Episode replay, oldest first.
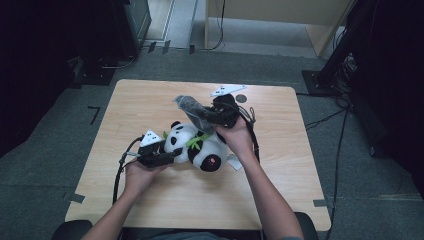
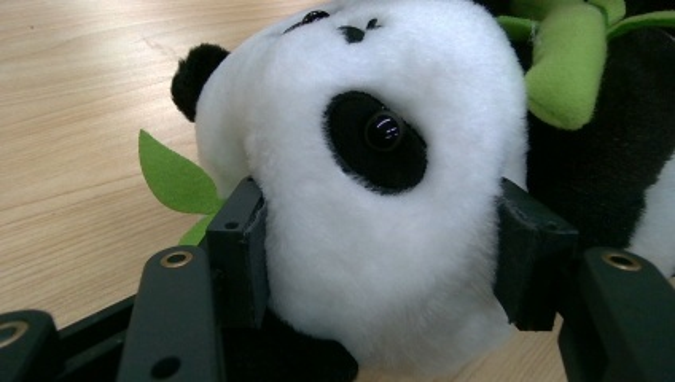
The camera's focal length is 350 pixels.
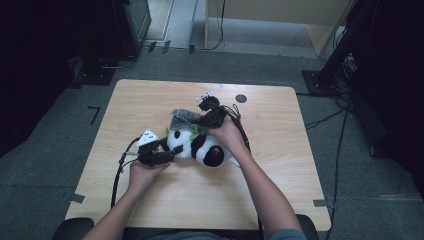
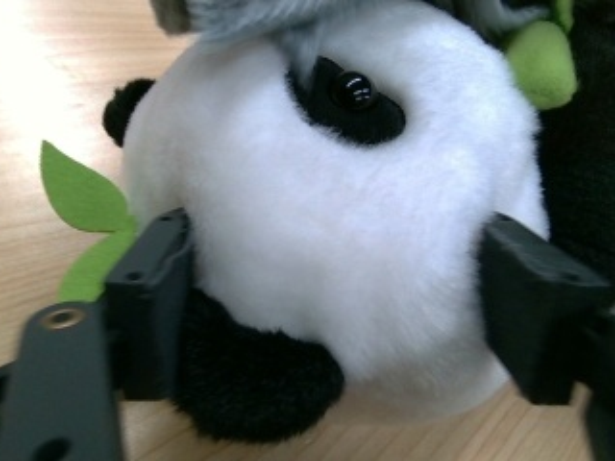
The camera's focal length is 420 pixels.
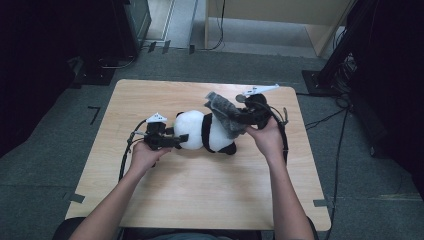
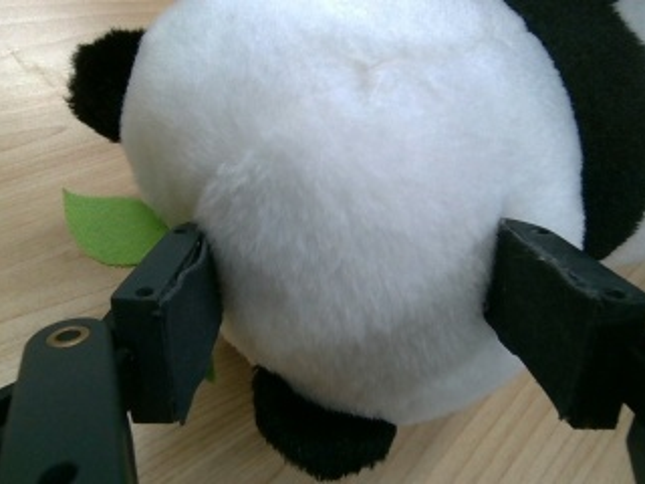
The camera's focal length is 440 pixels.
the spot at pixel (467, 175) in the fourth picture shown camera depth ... 9 centimeters
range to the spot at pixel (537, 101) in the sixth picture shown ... 11 centimeters
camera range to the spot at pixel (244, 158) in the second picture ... 9 centimeters
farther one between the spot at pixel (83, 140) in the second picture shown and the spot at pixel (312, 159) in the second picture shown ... the spot at pixel (83, 140) in the second picture shown
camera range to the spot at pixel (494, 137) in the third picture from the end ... 10 centimeters
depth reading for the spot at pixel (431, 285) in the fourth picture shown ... 9 centimeters
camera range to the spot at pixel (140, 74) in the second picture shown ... 22 centimeters
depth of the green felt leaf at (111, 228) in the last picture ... 16 centimeters
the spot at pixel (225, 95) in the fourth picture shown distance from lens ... 11 centimeters
